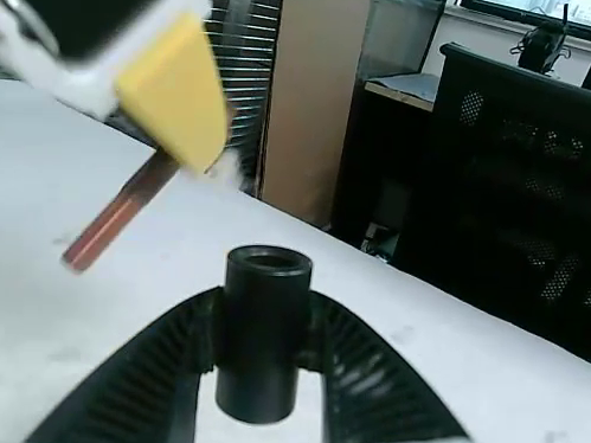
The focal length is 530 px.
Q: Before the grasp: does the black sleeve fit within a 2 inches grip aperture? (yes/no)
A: Yes.
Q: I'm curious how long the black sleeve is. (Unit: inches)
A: Approx. 1.6 inches.
